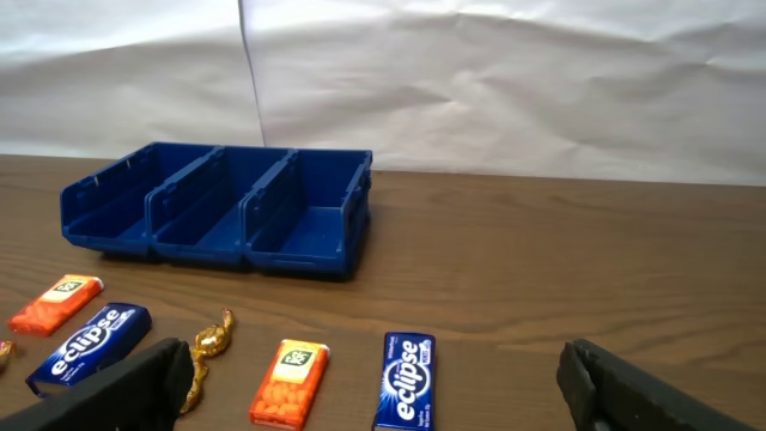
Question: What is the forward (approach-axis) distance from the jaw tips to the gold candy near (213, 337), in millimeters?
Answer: Roughly 155 mm.

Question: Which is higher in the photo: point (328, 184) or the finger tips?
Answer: In the photo, point (328, 184) appears higher than the finger tips.

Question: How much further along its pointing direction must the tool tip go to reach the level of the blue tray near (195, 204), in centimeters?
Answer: It's 32.0 cm.

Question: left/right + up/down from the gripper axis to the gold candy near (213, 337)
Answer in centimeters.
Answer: Go 13.7 cm left and 15.7 cm down.

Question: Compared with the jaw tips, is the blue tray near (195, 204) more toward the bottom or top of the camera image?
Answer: The blue tray near (195, 204) is closer to the top edge than the jaw tips.

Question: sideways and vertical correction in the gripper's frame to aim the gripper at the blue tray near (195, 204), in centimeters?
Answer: It's 21.5 cm left and 12.1 cm down in the gripper's frame.

